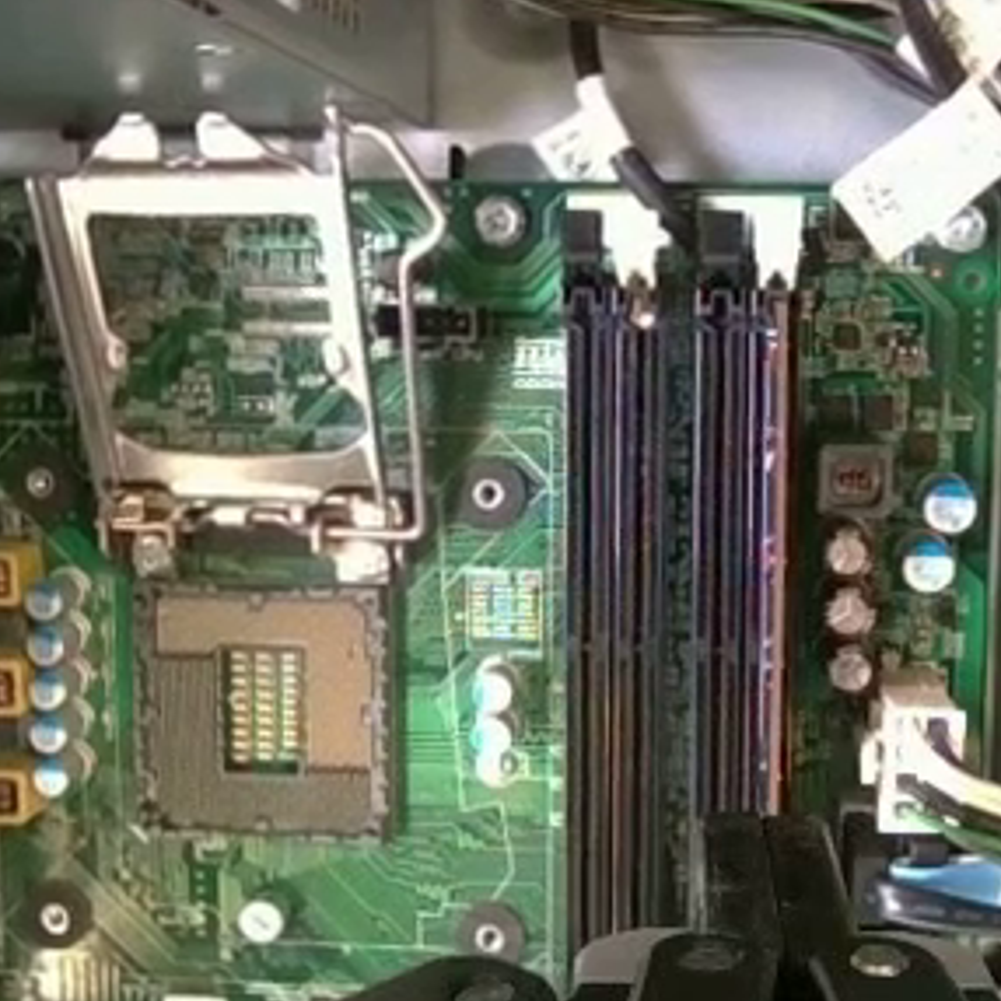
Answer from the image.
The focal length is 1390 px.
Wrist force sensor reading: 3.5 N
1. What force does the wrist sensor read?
3.5 N
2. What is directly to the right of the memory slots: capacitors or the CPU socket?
Capacitors
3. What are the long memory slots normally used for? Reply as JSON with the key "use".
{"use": "holding RAM modules"}
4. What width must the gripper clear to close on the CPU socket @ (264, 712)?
roughly 4.1 centimeters
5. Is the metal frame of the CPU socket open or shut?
The metal frame is open, lifted away from the socket.
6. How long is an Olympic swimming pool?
50 metres
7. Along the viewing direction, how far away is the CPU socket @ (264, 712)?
The CPU socket @ (264, 712) sits about 22.9 centimeters away.
